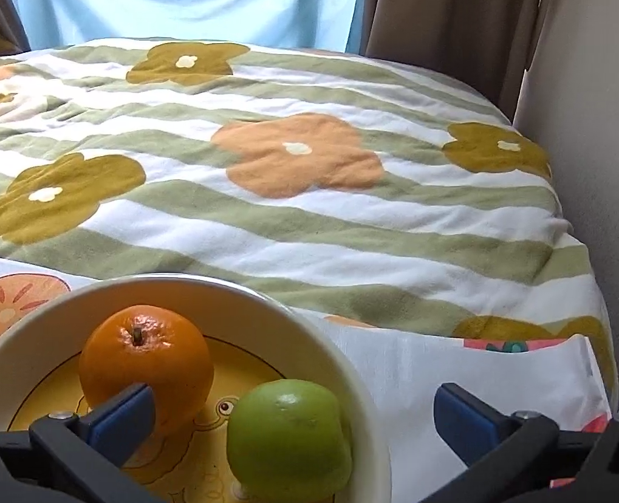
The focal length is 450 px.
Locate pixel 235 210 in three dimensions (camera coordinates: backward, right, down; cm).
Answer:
(-61.3, -10.0, -5.7)

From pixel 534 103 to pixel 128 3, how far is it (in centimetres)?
128.7

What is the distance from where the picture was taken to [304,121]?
818 mm

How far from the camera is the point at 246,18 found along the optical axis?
1.314 m

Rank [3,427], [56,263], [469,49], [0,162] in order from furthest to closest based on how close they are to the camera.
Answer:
[469,49]
[0,162]
[56,263]
[3,427]

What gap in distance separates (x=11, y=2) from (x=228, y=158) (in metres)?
1.291

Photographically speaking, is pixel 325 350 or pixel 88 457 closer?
pixel 88 457

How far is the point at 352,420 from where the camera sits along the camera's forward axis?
7.25 inches

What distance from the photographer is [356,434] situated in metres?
0.179

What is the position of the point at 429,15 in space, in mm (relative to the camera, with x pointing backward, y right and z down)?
(-1125, 340, -669)

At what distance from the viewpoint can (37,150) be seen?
2.382ft

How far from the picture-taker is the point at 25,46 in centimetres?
130.1

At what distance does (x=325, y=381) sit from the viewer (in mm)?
202

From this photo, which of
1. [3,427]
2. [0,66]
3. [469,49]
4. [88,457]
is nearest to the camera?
[88,457]

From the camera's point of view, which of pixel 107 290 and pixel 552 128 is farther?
pixel 552 128

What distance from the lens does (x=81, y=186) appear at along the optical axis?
61.9 centimetres

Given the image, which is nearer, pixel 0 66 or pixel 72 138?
pixel 72 138

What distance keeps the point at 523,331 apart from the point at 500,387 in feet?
0.986

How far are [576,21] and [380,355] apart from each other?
1.060m

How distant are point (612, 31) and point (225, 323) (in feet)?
3.255

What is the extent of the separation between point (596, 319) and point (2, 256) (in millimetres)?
765

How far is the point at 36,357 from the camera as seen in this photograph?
197mm

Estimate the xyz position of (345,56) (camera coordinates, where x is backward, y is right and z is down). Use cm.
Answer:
(-106.6, 9.4, -49.2)
